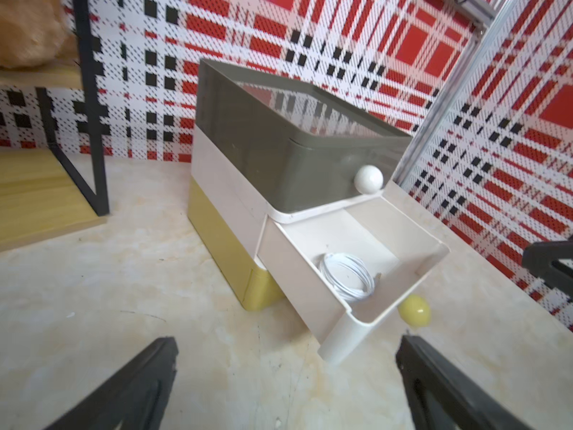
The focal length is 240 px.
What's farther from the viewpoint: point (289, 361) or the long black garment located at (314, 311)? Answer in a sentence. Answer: There isn't a long black garment in this view.
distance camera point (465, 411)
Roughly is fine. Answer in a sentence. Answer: From the lens, point (465, 411) is about 6 cm away.
